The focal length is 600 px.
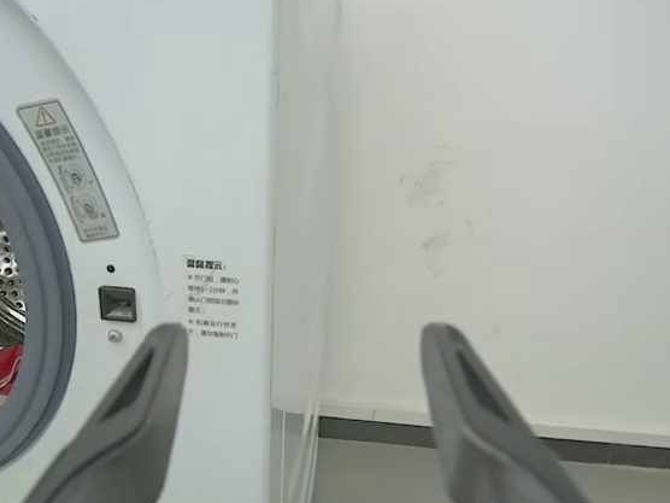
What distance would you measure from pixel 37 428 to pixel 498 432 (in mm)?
397

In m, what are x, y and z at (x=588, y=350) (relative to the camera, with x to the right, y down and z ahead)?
(0.407, 0.159, 0.972)

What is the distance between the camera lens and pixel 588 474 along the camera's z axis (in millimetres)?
994

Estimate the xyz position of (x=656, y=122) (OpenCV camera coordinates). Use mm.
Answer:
(447, -179, 874)

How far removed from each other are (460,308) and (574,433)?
0.29 meters

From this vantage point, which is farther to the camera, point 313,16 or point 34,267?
point 313,16

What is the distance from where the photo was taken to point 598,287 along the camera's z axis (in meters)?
0.94

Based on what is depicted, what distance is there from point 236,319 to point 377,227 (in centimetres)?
63.7

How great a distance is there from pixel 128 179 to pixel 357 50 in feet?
2.05

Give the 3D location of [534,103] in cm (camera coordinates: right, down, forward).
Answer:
(28.1, -20.9, 88.4)

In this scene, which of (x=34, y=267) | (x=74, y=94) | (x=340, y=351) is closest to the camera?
(x=74, y=94)

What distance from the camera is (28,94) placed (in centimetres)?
32.6

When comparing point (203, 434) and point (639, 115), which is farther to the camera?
point (639, 115)

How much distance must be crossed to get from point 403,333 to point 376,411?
0.15 meters

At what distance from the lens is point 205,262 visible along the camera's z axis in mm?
325

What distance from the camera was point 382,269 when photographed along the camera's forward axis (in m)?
0.97

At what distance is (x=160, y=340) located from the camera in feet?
0.33

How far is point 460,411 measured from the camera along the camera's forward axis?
0.09 metres

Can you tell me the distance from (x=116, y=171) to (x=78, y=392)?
0.15 m

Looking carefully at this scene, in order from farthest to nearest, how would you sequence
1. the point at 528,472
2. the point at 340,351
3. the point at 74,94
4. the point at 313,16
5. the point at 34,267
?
the point at 340,351
the point at 313,16
the point at 34,267
the point at 74,94
the point at 528,472

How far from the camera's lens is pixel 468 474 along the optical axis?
0.09 m

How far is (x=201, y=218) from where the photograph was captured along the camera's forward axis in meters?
0.32

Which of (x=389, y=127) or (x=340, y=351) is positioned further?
(x=340, y=351)
